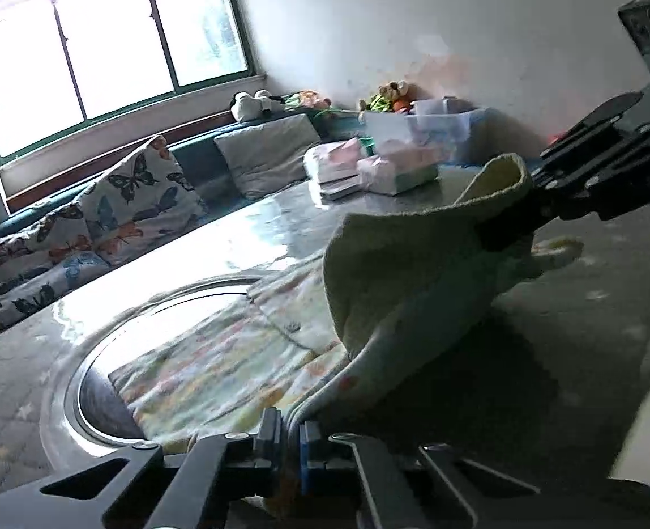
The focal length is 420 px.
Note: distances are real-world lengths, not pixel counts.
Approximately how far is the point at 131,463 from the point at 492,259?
18.3 centimetres

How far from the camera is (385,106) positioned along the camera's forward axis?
224.9 centimetres

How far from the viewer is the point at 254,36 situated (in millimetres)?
2984

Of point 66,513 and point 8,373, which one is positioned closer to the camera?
point 66,513

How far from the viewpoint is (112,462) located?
0.077 meters

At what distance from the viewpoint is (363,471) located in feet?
0.270

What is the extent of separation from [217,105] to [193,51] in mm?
509

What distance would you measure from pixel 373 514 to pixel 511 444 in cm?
20.2

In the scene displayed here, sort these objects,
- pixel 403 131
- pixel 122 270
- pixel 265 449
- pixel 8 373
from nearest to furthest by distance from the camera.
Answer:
pixel 265 449 < pixel 8 373 < pixel 122 270 < pixel 403 131

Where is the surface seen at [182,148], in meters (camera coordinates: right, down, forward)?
(-0.741, -0.634, 2.100)

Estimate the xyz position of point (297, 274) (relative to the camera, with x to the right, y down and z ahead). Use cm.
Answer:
(-3.0, 1.1, 46.9)

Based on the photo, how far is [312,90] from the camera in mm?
2801

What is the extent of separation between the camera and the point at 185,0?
2.667m

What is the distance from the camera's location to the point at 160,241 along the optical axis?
183.4 centimetres

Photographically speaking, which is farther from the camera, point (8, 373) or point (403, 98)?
point (403, 98)

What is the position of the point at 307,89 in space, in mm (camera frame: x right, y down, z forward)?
(-103, -1249, 2829)

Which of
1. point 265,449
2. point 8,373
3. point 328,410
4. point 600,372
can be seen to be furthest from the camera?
point 8,373

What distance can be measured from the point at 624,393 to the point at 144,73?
10.505 ft

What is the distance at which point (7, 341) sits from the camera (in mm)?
492

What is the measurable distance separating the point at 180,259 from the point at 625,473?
605 mm

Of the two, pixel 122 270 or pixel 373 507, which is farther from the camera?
pixel 122 270

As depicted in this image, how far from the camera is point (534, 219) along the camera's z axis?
7.23 inches

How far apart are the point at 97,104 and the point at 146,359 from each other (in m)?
2.799
